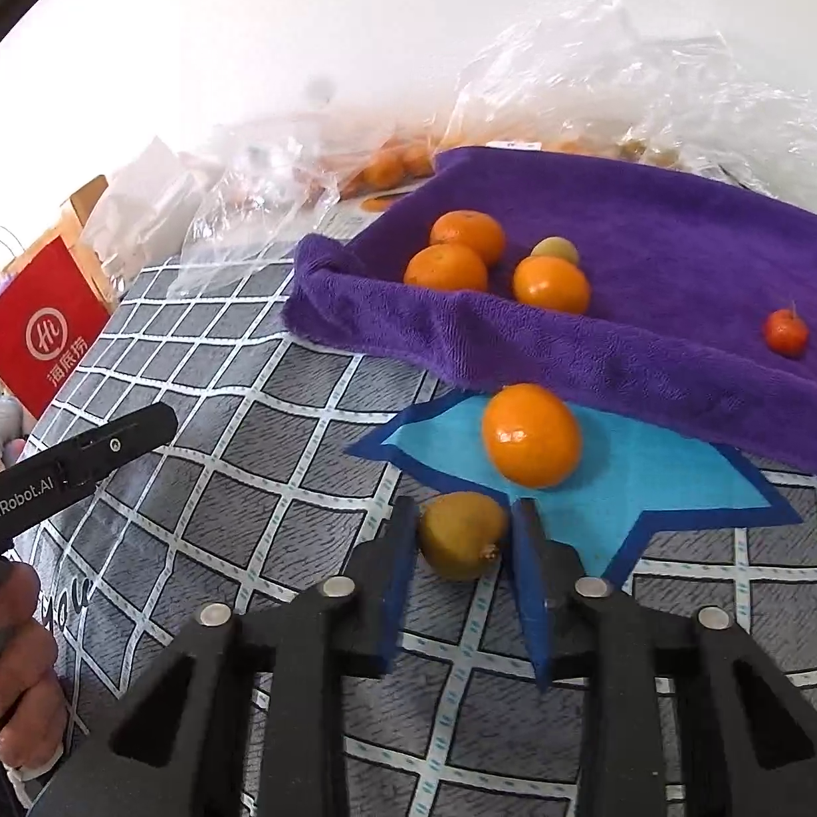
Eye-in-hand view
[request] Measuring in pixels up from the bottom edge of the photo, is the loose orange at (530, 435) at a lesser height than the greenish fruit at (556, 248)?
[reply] yes
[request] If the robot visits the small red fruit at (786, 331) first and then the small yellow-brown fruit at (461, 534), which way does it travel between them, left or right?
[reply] left
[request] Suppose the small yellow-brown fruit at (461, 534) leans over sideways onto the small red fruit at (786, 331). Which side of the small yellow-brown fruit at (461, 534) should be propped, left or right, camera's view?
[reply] right
